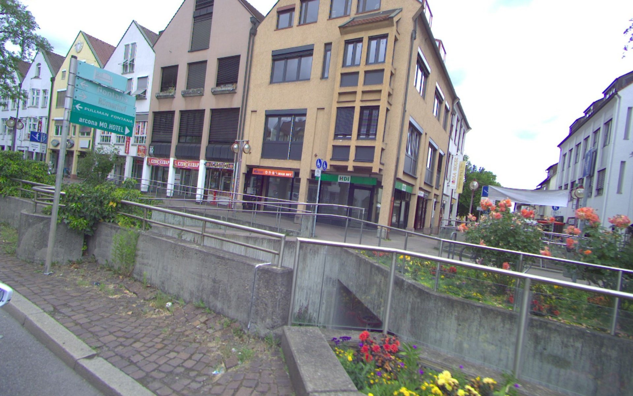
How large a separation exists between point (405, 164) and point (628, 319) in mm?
13048

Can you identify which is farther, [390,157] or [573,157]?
[573,157]

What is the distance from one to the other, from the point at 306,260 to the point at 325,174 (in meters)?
7.72

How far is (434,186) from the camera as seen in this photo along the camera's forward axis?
23.8 meters

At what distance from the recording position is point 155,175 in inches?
1336

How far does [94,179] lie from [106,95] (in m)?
24.1

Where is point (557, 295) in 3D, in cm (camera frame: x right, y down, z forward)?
(463, 164, 630)

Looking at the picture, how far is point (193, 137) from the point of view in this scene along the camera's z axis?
25.4m

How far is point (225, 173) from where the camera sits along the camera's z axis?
89.3 feet

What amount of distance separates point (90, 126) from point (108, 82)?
2.32ft

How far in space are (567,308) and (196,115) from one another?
2540 centimetres

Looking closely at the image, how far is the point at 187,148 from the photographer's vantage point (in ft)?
76.4

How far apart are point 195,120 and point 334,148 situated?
12.1 m

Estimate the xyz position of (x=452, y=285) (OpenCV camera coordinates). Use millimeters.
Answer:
(2631, 1479, 6384)

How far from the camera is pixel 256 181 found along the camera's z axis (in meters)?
23.1

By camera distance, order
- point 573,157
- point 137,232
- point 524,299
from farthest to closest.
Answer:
point 573,157 → point 524,299 → point 137,232

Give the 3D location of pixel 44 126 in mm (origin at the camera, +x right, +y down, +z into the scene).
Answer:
(-34838, -9901, 41456)

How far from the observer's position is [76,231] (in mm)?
4789

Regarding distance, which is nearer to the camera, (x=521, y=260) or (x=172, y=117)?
(x=521, y=260)

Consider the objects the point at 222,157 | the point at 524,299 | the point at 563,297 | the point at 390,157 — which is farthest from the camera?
the point at 222,157

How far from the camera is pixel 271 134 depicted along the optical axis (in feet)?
65.3

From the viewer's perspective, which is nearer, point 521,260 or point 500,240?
point 521,260

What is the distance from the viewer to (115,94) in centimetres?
476
